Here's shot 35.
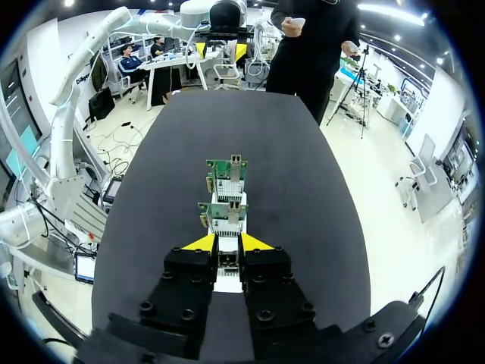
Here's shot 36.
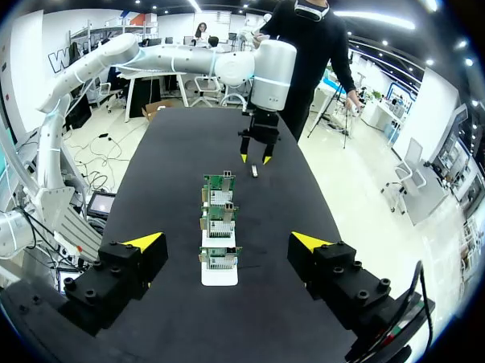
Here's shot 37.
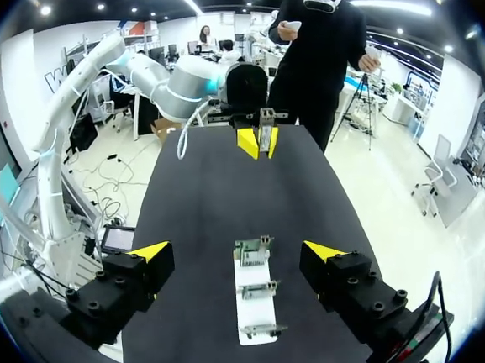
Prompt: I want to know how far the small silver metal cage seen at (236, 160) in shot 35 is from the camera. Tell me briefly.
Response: Looks like 9.4 inches.

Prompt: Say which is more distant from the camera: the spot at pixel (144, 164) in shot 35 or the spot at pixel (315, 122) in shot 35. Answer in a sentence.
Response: That's the spot at pixel (315, 122) in shot 35.

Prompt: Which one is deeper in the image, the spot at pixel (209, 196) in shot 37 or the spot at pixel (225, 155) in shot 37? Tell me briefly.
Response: Probably the spot at pixel (225, 155) in shot 37.

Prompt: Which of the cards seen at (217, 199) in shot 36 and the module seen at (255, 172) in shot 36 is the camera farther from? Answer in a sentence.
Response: The module is further away.

